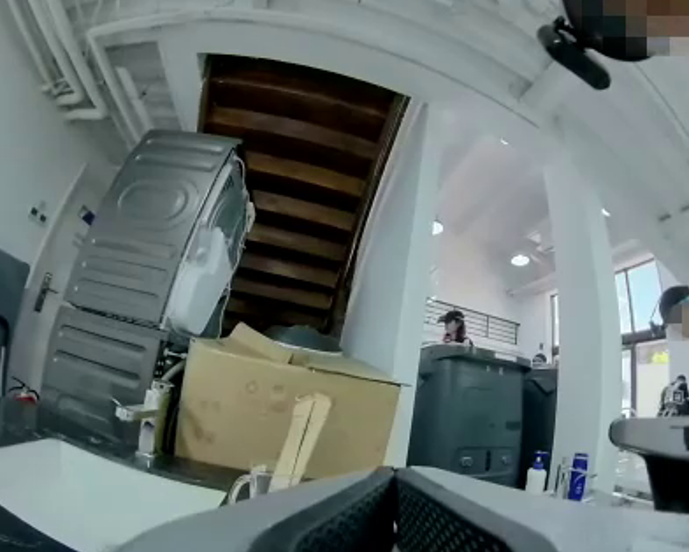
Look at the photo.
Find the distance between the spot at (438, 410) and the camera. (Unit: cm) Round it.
94

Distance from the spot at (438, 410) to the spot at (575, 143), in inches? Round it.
75

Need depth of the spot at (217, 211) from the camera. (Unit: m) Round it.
1.12

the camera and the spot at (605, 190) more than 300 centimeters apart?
no

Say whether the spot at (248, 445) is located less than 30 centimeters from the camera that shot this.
no

